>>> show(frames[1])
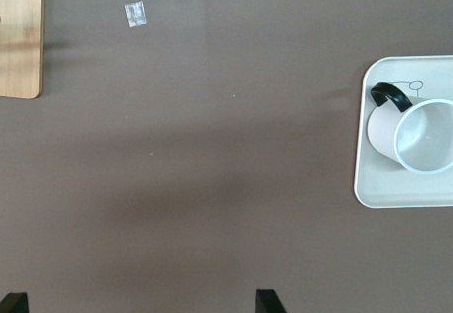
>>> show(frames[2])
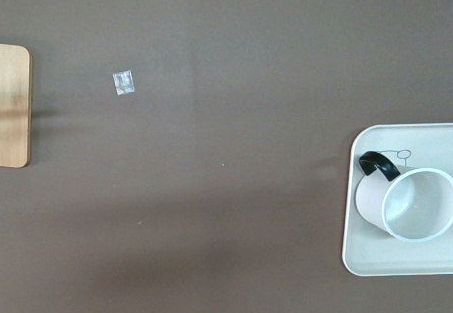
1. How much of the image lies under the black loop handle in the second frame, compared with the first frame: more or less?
Less
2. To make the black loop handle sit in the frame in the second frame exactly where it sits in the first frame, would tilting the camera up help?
No
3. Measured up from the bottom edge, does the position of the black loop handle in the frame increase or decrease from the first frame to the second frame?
Decrease
